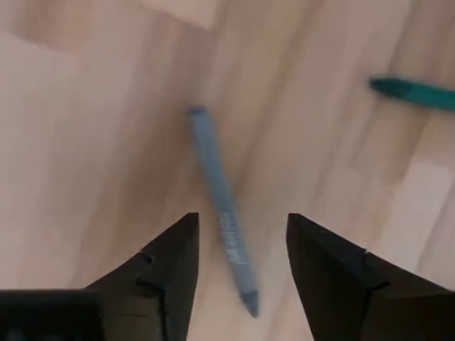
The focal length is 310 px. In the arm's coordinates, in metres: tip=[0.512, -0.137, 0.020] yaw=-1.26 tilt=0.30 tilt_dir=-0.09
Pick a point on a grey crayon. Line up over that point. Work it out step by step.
Grey crayon: pixel (222, 220)
Spot straight below the gripper: (240, 217)
Offset right in the image: about -0.007 m
Offset up in the image: about -0.001 m
Image right, in the arm's axes = (cos(yaw), sin(yaw)) = (cos(-1.26), sin(-1.26)) = (0.306, -0.952)
Image up, in the arm's axes = (-sin(yaw), cos(yaw)) = (0.952, 0.306)
Move = offset right * image right + offset up * image up = -0.007 * (0.306, -0.952) + (-0.001) * (0.952, 0.306) = (-0.003, 0.006) m
Target = tip + move = (0.512, -0.137) + (-0.003, 0.006) = (0.509, -0.131) m
Distance to move = sqrt((-0.003)^2 + 0.006^2) = 0.007 m
Lined up before moving (within 0.02 m)? 0.007 < 0.02, so yes
